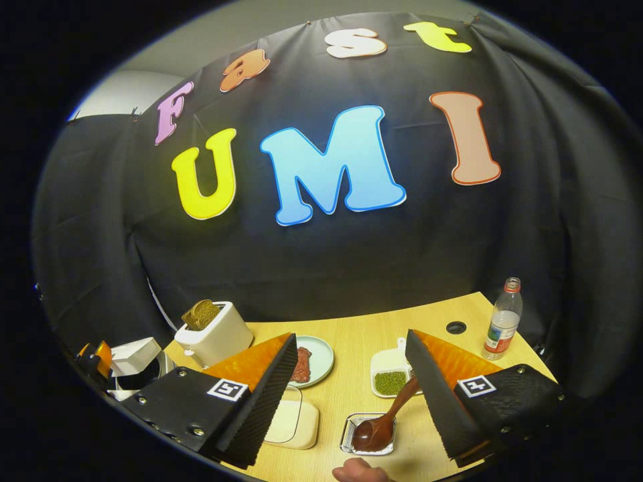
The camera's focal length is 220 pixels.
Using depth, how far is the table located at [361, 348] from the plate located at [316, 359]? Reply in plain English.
As the crow flies, the table located at [361, 348] to the plate located at [316, 359] is 113 mm.
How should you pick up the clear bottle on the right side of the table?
Grip its sides gently, keeping it upright.
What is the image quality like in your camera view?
The scene is well lit and fairly clear, with strong fisheye distortion and dark corners.
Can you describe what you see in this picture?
Two gripper fingers with orange parts and black-and-white markers reach over a light wooden table holding a toaster with bread, a bottle, dishes of food and a brown spoon, with colorful letters reading "Fast UMI" on a black cloth behind.
